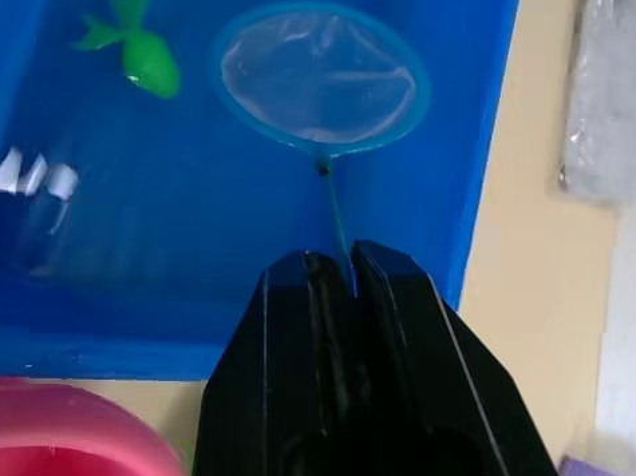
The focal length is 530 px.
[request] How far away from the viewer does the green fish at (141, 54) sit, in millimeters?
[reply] 168
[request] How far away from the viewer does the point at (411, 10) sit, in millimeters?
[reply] 242
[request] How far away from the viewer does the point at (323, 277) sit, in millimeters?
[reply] 79
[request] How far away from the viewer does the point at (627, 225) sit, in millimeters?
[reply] 518
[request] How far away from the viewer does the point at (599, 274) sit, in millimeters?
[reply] 480
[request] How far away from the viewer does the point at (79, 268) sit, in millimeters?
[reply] 167
